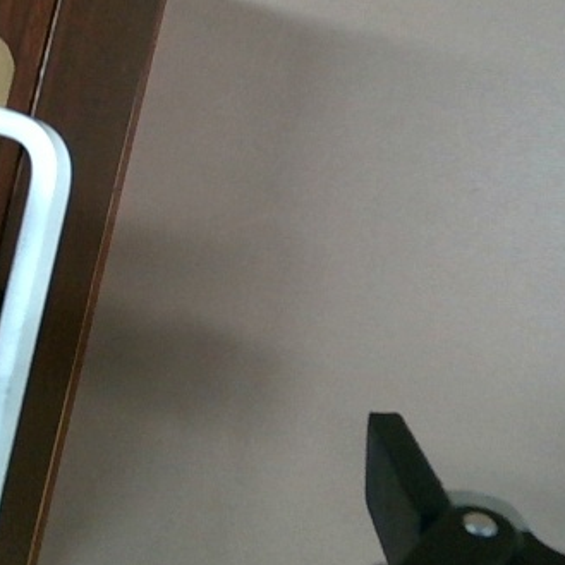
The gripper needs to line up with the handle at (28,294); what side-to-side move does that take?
left: 0.042 metres
